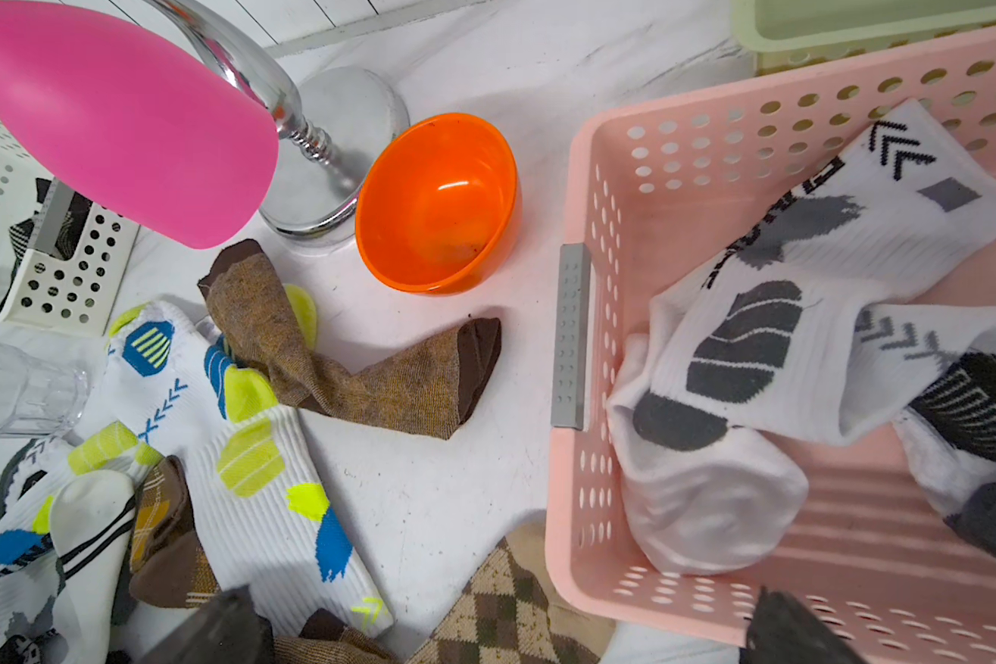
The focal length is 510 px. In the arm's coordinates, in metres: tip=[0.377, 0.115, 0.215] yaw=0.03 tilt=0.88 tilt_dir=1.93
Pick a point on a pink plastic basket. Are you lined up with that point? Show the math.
Pink plastic basket: at (661, 136)
Where the gripper would land if lowered straight down: (631, 568)
Offset right in the image ≈ 0.035 m
Offset up in the image ≈ 0.188 m
Image right, in the arm's axes = (cos(yaw), sin(yaw)) = (cos(0.03), sin(0.03)) = (1.000, 0.030)
Image up, in the arm's axes = (-sin(yaw), cos(yaw)) = (-0.030, 1.000)
Move = offset right × image right + offset up × image up = 0.035 × (1.000, 0.030) + 0.188 × (-0.030, 1.000) = (0.029, 0.189) m
Target = tip + move = (0.377, 0.115) + (0.029, 0.189) = (0.406, 0.304) m
Distance to move = √(0.029² + 0.189²) = 0.191 m
Lined up (within 0.02 m)? 0.191 ≥ 0.02, so no
